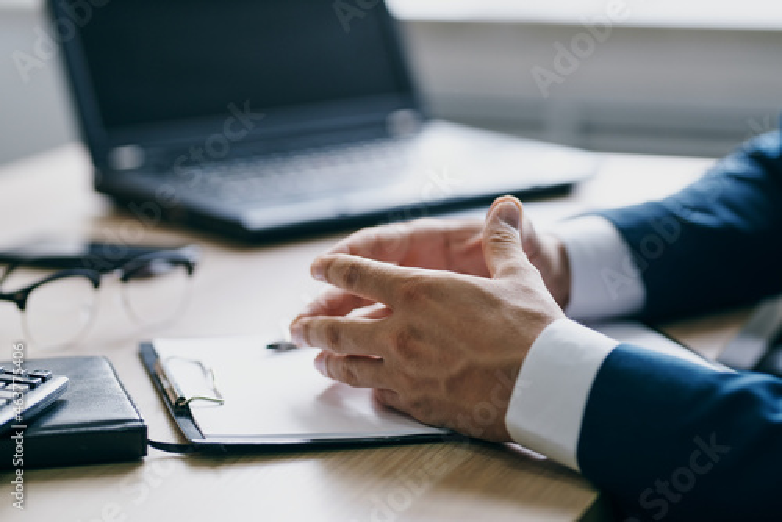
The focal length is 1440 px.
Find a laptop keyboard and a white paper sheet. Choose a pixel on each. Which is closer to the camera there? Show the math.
Laptop keyboard: at (296, 171), depth ≈ 129.0 cm
White paper sheet: at (308, 393), depth ≈ 88.3 cm
Depths: 88.3 < 129.0
Closer: white paper sheet
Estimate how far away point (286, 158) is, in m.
1.326
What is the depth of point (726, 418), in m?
0.794
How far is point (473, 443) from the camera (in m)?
0.833
